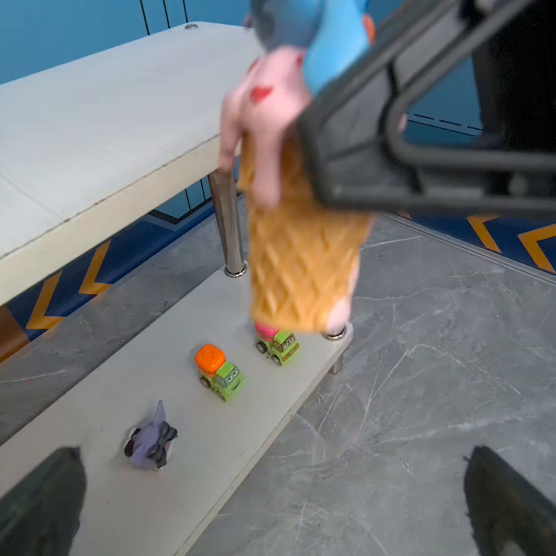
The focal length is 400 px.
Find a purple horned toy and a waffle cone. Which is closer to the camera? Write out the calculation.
Purple horned toy: at (148, 443), depth ≈ 33.8 cm
Waffle cone: at (305, 239), depth ≈ 7.6 cm
Depths: 7.6 < 33.8
Answer: waffle cone
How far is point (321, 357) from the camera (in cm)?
43.2
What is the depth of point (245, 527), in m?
0.377
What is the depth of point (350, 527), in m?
0.372
